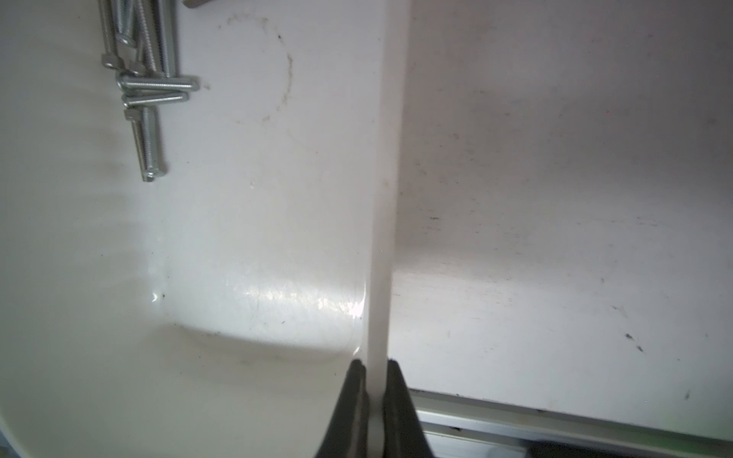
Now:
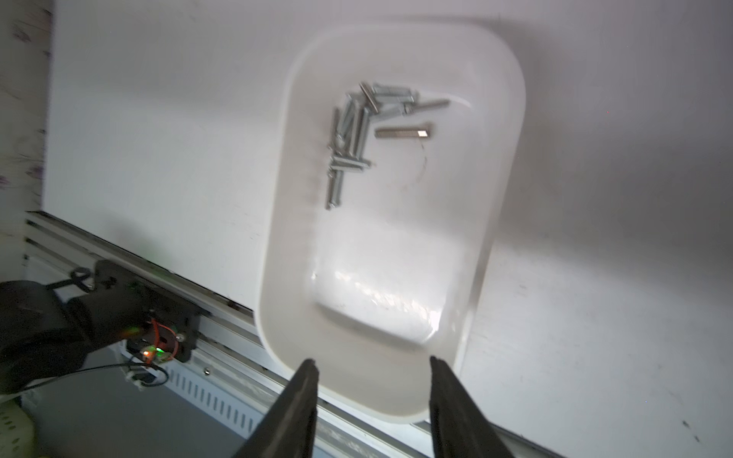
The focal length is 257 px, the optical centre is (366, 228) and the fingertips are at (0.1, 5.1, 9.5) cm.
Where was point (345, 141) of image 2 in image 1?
[138, 46]
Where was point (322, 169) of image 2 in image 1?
[115, 112]
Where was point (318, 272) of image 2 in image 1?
[162, 289]
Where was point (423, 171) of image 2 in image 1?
[289, 82]
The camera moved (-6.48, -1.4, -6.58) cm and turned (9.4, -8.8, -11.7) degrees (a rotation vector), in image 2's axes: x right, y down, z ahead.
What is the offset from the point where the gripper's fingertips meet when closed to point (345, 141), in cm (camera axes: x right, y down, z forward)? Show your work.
Match in image 1: (138, 46)
Lens distortion: small
With the camera's turn undone = (138, 46) rotated by (-9.4, 8.8, 11.7) degrees = (246, 87)
Shift in x = 246 - 345 = -99 px
Pixels from centre = 246 - 366 = -120 px
Depth = (focal length * move right - pixels from centre * move ahead) / shift = (257 * (-6.48) - (-120) * (-6.58)) / (-99) = (-1665.36 - 789.6) / (-99) = -2454.96 / (-99) = 24.8 cm
Right of the camera: about -2.0 cm
Down from the camera: about -7.8 cm
Offset = (right, down, depth) - fingertips = (-2.0, -7.8, 24.8) - (0.1, 5.1, 9.5) = (-2.1, -12.9, 15.3) cm
Would the fingertips close on that exact spot? no
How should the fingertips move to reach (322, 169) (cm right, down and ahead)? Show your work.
Match in image 1: (115, 112)
Lens distortion: small
With the camera's turn undone = (115, 112) rotated by (-9.4, 8.8, 11.7) degrees = (214, 133)
Shift in x = 214 - 322 = -108 px
Pixels from centre = 214 - 366 = -152 px
Depth = (focal length * move right - pixels from centre * move ahead) / shift = (257 * (-6.48) - (-152) * (-6.58)) / (-108) = (-1665.36 - 1000.16) / (-108) = -2665.52 / (-108) = 24.7 cm
Right of the camera: about -4.2 cm
Down from the camera: about -5.2 cm
Offset = (right, down, depth) - fingertips = (-4.2, -5.2, 24.7) - (0.1, 5.1, 9.5) = (-4.3, -10.3, 15.2) cm
Would the fingertips close on that exact spot? no
